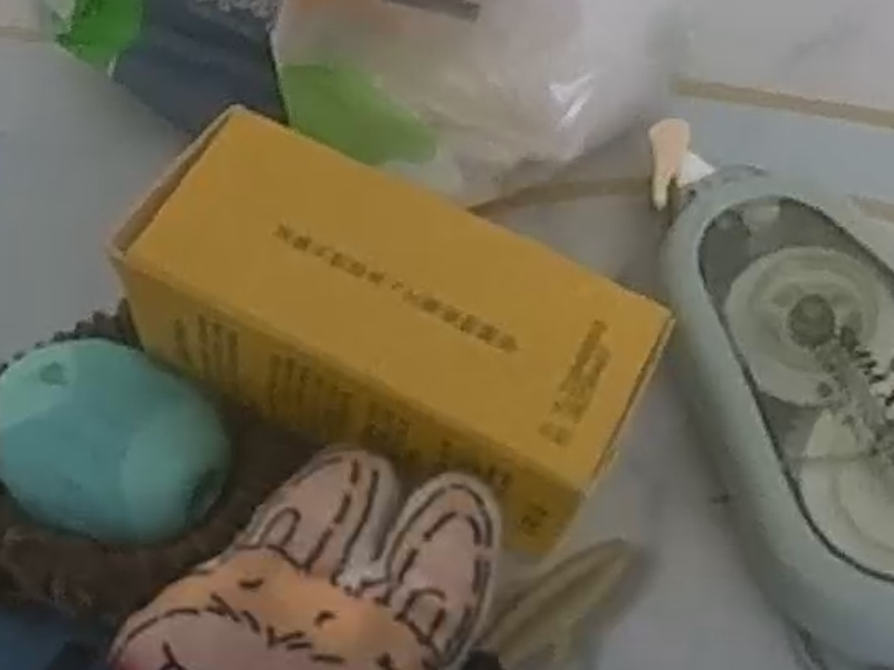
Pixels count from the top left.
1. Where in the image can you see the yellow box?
(398, 336)
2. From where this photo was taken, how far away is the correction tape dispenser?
16 centimetres
